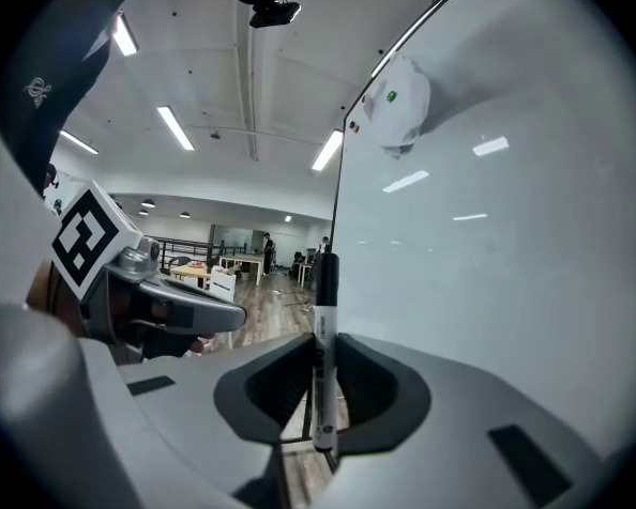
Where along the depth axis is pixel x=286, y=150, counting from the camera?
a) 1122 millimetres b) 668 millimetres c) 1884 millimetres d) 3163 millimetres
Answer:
d)
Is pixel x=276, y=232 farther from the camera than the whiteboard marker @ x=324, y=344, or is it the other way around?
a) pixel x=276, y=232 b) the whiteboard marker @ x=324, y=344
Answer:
a)
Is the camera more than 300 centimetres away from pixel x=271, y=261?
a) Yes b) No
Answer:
a)
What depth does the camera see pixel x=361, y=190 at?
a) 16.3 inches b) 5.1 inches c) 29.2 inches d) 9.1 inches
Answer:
a)
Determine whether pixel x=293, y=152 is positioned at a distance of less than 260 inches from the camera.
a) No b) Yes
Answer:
b)
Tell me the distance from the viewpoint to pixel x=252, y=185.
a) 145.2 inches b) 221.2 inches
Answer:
a)
